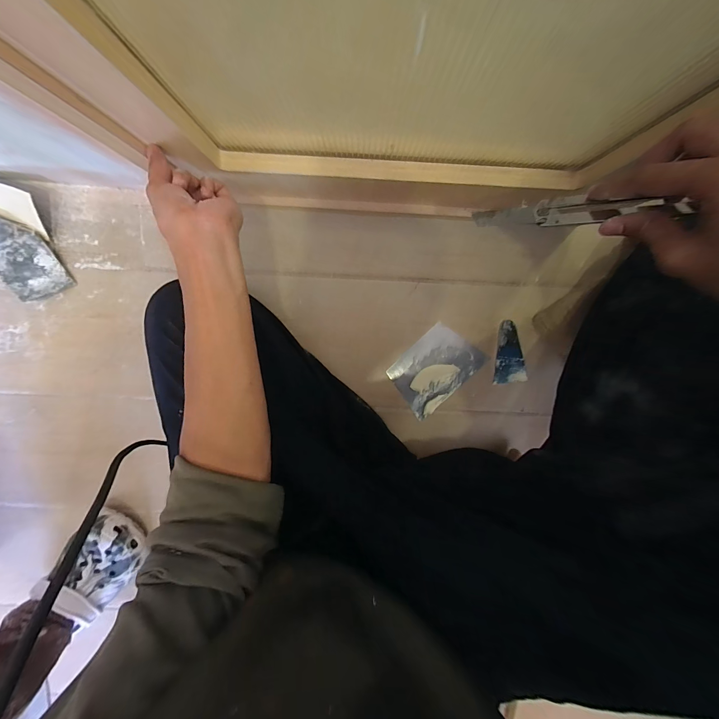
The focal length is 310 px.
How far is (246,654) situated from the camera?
0.700 feet

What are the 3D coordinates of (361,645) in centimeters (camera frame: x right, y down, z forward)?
(0.2, 24.6, 26.4)

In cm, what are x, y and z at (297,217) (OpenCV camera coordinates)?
(-8.7, -20.0, 43.4)

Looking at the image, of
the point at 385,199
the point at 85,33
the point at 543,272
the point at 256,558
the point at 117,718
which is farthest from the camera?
the point at 543,272

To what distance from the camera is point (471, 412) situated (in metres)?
0.49

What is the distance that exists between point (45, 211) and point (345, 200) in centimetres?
43.3

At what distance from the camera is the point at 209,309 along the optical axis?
0.26 metres

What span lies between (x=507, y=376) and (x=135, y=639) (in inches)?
19.27

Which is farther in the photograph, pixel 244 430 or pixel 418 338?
pixel 418 338

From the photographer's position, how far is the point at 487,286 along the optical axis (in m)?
0.46

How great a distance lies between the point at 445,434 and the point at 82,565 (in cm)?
61.6

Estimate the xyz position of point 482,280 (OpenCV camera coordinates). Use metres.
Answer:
(0.183, -0.118, 0.459)

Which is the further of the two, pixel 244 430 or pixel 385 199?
pixel 385 199

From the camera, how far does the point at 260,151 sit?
1.105ft

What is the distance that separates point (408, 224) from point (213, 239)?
0.27 metres

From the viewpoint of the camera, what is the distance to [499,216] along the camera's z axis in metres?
0.28

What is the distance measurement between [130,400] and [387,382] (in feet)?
1.33

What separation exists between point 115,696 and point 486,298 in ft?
1.68

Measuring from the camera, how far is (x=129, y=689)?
164 millimetres

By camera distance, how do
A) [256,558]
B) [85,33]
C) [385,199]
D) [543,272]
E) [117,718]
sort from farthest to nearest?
[543,272] > [385,199] > [256,558] > [85,33] > [117,718]

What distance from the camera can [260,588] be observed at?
0.25 metres

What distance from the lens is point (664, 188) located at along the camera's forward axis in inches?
7.69

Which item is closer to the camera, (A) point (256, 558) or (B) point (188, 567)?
(B) point (188, 567)
